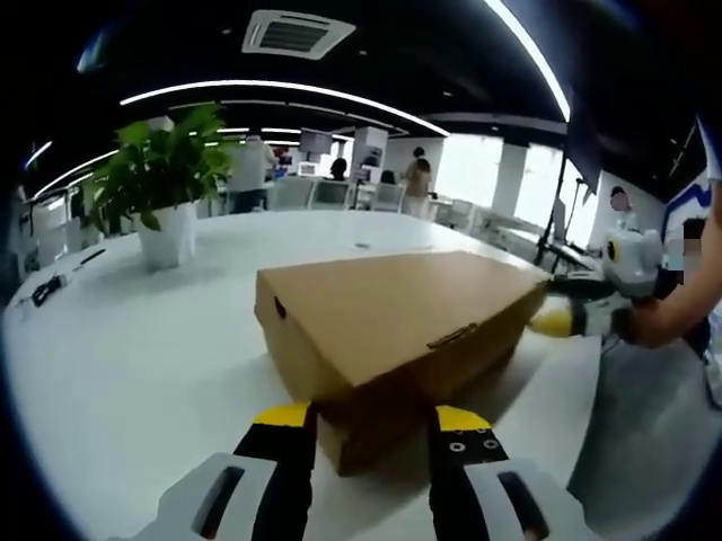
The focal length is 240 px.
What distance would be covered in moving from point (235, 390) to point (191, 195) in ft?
1.286

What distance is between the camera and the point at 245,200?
219.7 cm

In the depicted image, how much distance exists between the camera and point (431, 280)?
19.8cm

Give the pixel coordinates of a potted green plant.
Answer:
[164,186]

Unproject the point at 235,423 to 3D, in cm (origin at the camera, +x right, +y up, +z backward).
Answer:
(-11.2, -10.3, -14.9)

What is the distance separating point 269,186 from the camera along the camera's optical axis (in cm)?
225.2

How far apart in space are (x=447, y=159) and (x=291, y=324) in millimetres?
5705

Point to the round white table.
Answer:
(124, 349)

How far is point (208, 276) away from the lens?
35.2 centimetres

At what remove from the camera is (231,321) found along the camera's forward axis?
0.262 m

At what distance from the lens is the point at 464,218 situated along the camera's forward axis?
428.8cm

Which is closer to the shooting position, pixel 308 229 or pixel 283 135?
pixel 308 229

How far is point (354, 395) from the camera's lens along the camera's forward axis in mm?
87

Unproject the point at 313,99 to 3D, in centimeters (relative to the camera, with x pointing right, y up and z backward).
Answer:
(-124.6, 406.1, -358.5)

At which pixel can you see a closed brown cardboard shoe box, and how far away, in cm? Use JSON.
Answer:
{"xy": [395, 321], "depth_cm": 12.9}

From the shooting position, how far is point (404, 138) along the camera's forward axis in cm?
524.2

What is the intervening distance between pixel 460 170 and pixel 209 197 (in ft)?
17.220

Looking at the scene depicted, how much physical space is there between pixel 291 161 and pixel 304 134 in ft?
12.224

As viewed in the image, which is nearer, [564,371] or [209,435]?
[209,435]

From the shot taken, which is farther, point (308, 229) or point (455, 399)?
point (308, 229)
